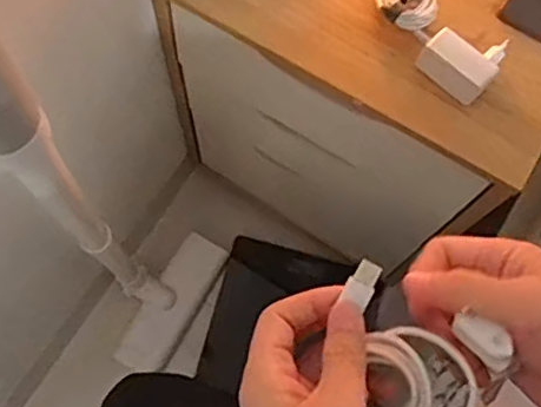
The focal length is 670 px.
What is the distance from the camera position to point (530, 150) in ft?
1.961

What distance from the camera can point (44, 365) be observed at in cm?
105.8

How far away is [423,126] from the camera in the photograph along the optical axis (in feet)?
1.956

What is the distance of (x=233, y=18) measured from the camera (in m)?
0.612

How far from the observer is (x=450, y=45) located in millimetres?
576

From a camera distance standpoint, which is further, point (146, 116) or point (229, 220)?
point (229, 220)

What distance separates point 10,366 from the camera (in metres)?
1.031

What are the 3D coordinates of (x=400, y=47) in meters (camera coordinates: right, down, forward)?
(0.122, -0.147, 0.627)

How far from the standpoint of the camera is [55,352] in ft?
3.491

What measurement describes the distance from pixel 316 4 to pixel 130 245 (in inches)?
20.77

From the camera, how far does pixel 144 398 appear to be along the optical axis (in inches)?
25.18

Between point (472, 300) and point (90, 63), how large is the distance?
583mm

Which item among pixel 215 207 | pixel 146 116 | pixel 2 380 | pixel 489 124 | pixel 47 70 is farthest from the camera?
pixel 215 207

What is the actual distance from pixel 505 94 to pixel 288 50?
19.8 centimetres

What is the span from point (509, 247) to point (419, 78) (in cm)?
26.2

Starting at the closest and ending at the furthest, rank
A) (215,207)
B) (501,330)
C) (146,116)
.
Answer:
(501,330) < (146,116) < (215,207)

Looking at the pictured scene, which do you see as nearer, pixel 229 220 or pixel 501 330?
pixel 501 330

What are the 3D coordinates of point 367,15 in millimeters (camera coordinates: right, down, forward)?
(92, -178, 627)

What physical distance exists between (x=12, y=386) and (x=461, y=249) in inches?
33.47

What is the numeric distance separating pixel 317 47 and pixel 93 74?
13.04 inches

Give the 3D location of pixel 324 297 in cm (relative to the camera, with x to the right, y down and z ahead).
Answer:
(3.0, 5.2, 37.9)

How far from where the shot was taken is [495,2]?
0.633 metres
